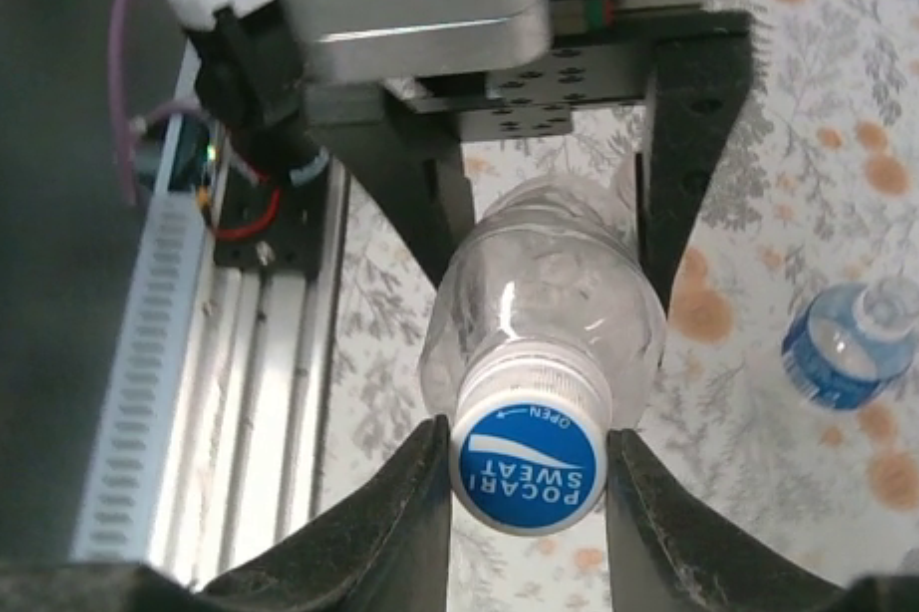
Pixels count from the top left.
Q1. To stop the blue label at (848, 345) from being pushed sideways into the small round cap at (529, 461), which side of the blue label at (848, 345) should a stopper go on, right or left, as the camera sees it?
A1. left

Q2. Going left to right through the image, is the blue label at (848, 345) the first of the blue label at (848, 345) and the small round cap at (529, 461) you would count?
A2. no

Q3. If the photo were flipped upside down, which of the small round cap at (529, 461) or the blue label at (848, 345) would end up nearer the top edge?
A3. the small round cap

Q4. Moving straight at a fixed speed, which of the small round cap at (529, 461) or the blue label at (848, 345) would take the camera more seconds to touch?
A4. the blue label

